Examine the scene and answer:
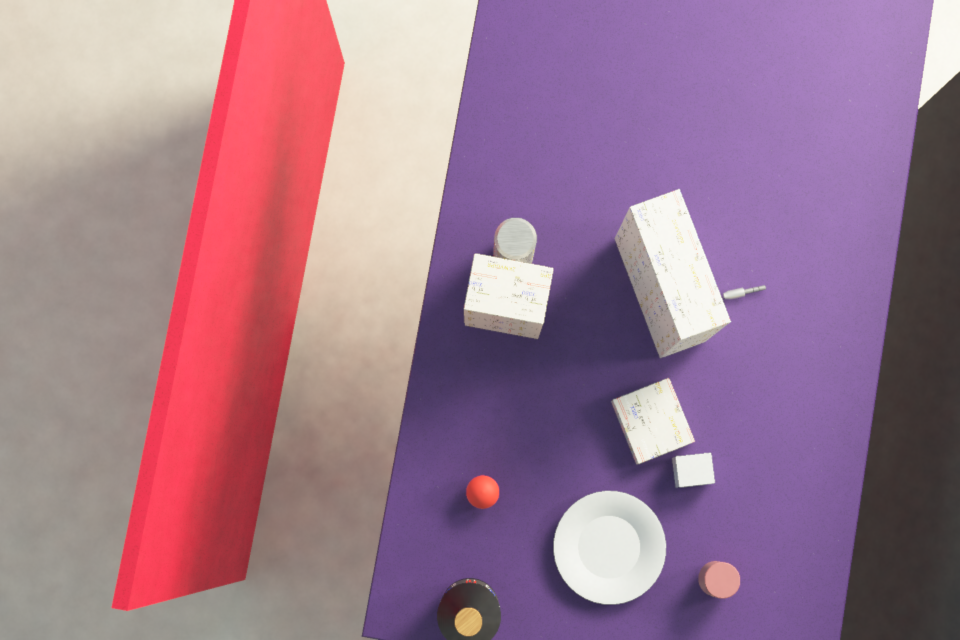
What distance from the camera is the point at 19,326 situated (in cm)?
304.2

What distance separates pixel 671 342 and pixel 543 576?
1.175ft

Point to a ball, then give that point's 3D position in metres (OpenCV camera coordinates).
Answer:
(482, 492), at (0.003, 0.221, 2.068)

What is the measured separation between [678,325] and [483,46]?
516mm

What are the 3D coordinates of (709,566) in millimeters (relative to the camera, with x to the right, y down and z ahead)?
(291, 313, 2050)

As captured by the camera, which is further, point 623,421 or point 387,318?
point 387,318

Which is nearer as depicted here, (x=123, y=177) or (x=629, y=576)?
(x=629, y=576)

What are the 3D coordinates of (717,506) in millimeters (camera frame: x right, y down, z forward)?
(310, 243, 2109)

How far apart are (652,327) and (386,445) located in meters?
1.023

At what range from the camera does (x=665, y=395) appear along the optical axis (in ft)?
6.885

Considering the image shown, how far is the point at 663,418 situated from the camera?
2095 millimetres

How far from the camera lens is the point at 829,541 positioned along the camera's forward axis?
82.81 inches

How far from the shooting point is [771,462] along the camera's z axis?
211.6 cm

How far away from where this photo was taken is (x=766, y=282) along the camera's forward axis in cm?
214.5

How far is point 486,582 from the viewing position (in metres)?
2.096

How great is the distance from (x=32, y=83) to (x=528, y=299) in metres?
1.513

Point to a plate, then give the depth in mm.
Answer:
[609,547], 2098 mm

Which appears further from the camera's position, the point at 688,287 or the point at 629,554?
the point at 629,554

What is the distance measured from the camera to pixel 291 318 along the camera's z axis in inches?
117.55
